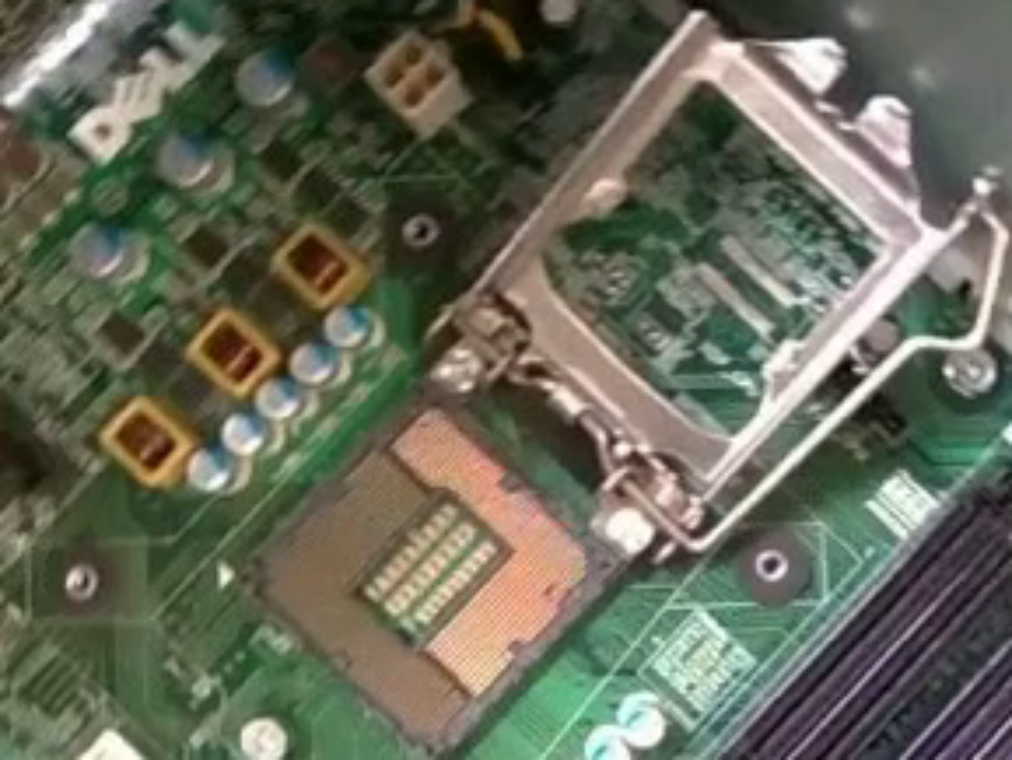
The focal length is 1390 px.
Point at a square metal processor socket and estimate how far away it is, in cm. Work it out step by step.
Pixel: (421, 562)
Edge pixels: (331, 481), (527, 666)
Apparent span = √((527 − 331)² + (666 − 481)²) = 270 px
Actual span ≈ 4.1 cm
Depth = focal length × actual span / apparent span = 1390 × 4.1 / 270 = 21.1 cm
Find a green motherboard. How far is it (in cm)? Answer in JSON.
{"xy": [15, 443], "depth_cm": 20.7}
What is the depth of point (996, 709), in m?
0.21
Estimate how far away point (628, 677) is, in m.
0.21
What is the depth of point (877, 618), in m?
0.21
